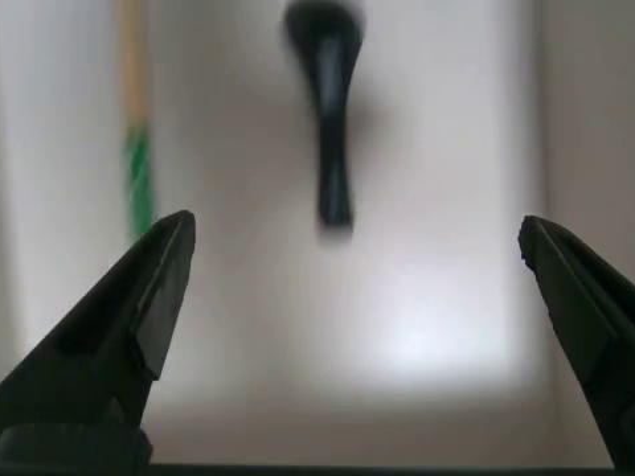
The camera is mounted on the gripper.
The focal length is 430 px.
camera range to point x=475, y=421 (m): 0.279
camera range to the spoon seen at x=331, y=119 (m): 0.255
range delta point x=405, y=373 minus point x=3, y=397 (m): 0.205
